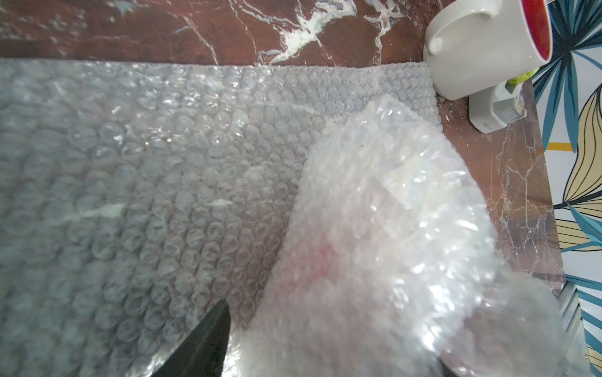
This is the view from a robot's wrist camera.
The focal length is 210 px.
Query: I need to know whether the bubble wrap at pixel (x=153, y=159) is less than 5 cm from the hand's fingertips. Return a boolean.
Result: False
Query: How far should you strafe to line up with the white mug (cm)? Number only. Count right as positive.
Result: 16.9
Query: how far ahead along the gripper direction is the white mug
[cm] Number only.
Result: 16.2
